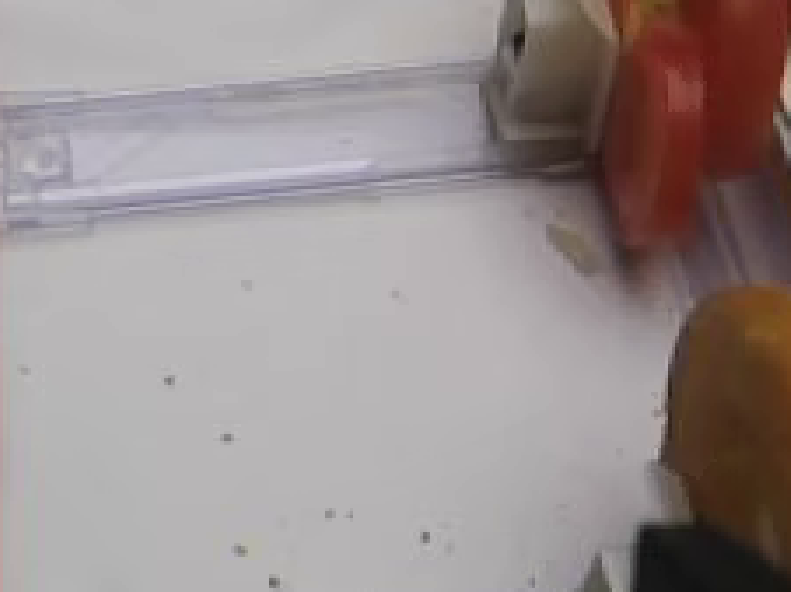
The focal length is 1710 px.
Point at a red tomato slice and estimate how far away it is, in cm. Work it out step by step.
Location: (652, 141)
Edges: (651, 29), (651, 246)
Span in the image = 246 - 29 = 217 px
Physical span ≈ 4.4 cm
Depth = focal length * physical span / span in the image = 1710 * 4.4 / 217 = 34.7 cm
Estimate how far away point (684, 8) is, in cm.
35.2
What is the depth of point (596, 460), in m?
0.36
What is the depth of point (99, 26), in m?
0.43
